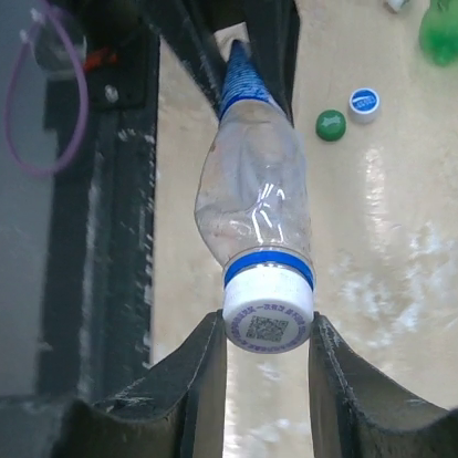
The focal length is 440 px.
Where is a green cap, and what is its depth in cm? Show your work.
Position in the image: (332, 121)
Opposite edges: (330, 110), (330, 141)
Size in pixels = 141 - 110 = 31 px
Actual size ≈ 3.0 cm
Depth = focal length · actual size / size in pixels = 440 · 3.0 / 31 = 42.6 cm
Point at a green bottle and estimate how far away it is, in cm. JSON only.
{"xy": [453, 30], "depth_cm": 39.5}
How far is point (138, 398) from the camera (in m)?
0.078
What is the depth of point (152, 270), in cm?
42.7
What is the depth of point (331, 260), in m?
0.409
